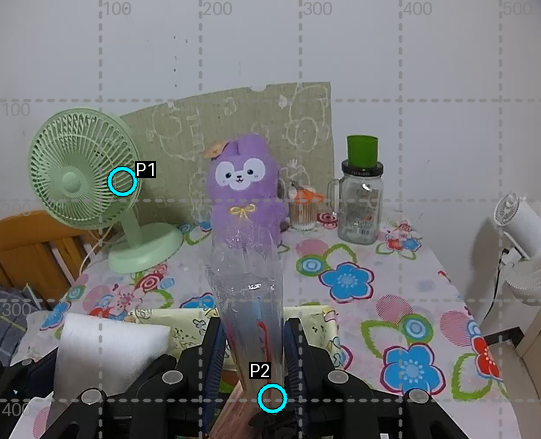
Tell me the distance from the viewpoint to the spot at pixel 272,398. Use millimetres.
Somewhere near 116 mm.
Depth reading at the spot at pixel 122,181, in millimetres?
It's about 364 mm away.
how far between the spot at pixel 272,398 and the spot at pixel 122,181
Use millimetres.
~369 mm
